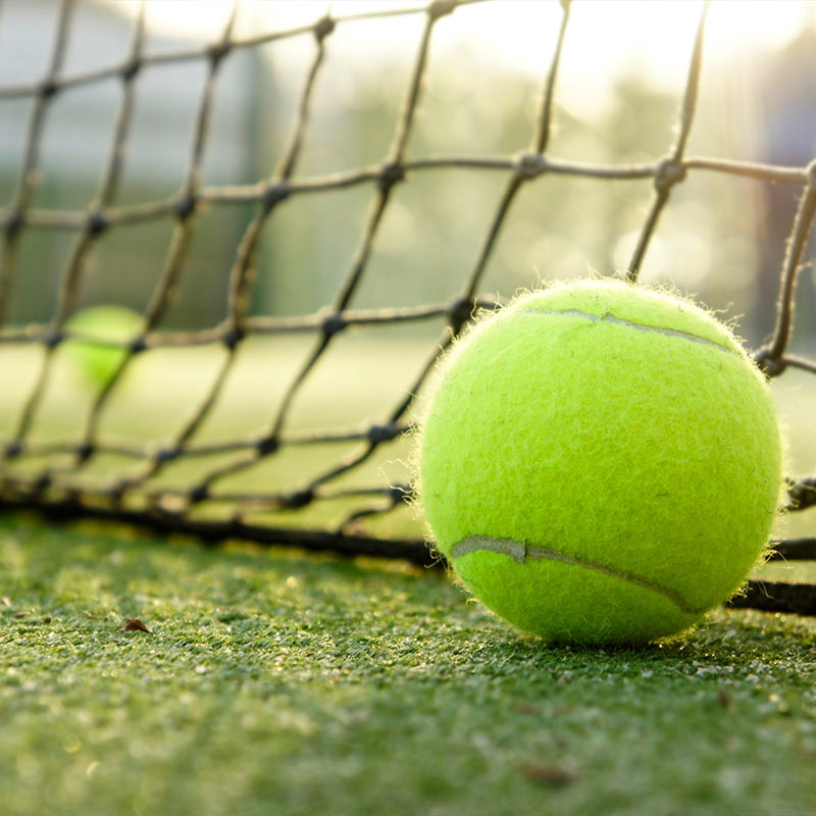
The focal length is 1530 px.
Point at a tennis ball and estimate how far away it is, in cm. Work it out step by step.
Pixel: (599, 463)
Edges: (452, 350), (746, 573)
Size in pixels = √((746 - 452)² + (573 - 350)²) = 369 px
Actual size ≈ 7.4 cm
Distance = focal length · actual size / size in pixels = 1530 · 7.4 / 369 = 30.7 cm
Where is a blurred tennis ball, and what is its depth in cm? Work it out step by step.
Pixel: (101, 333)
Edges: (80, 376), (122, 306)
Size in pixels = √((122 - 80)² + (376 - 306)²) = 82 px
Actual size ≈ 6.0 cm
Distance = focal length · actual size / size in pixels = 1530 · 6.0 / 82 = 112.0 cm
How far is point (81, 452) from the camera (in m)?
0.523
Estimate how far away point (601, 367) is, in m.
0.307
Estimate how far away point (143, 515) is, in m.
0.502
